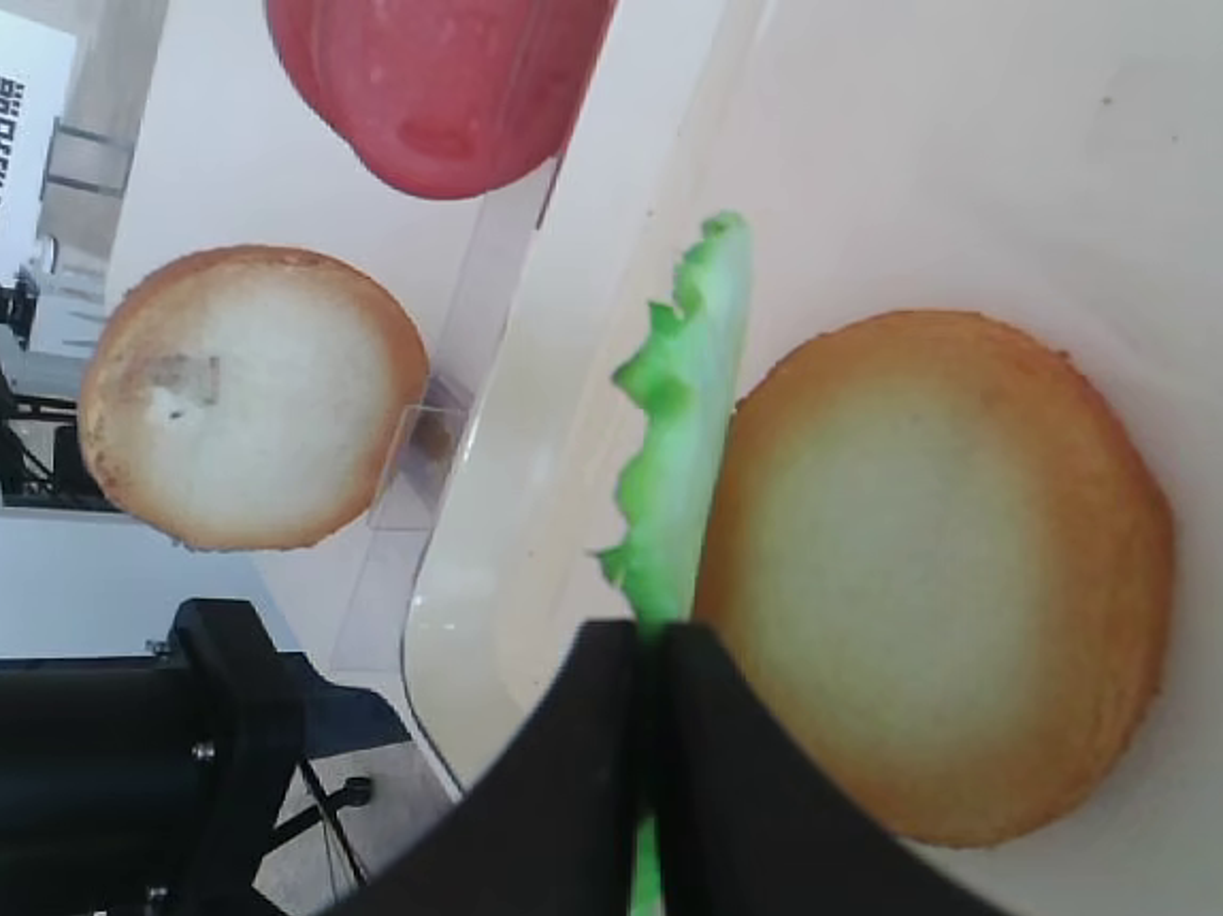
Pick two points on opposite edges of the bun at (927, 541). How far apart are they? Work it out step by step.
Physical size: about 9.4 cm
Edge pixels: (779, 362), (1114, 768)
Size in pixels = sqrt((1114 - 779)^2 + (768 - 362)^2) = 526 px
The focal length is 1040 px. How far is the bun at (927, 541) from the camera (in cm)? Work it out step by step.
Depth = focal length * physical size / size in pixels = 1040 * 9.4 / 526 = 18.6 cm
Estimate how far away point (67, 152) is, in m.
2.491
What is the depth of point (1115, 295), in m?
0.173
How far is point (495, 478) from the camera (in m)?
0.285
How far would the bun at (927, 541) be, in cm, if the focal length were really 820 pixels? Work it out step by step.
Depth = focal length * physical size / size in pixels = 820 * 9.4 / 526 = 14.7 cm
